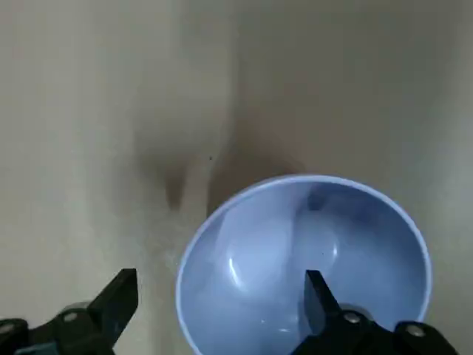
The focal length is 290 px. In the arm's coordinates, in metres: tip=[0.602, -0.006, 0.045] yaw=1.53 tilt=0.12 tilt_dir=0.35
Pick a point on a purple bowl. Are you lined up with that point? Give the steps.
Purple bowl: at (252, 236)
Where the gripper would land: (223, 249)
Offset right in the image ≈ 0.019 m
Offset up in the image ≈ 0.007 m
Image right, in the arm's axes = (cos(yaw), sin(yaw)) = (cos(1.53), sin(1.53)) = (0.041, 0.999)
Image up, in the arm's axes = (-sin(yaw), cos(yaw)) = (-0.999, 0.041)
Move = offset right × image right + offset up × image up = 0.019 × (0.041, 0.999) + 0.007 × (-0.999, 0.041) = (-0.006, 0.019) m
New position = tip + move = (0.602, -0.006) + (-0.006, 0.019) = (0.596, 0.013) m
Length of the move = √((-0.006)² + 0.019²) = 0.01992 m
Lined up (within 0.02 m)? 0.01992 < 0.02, so yes
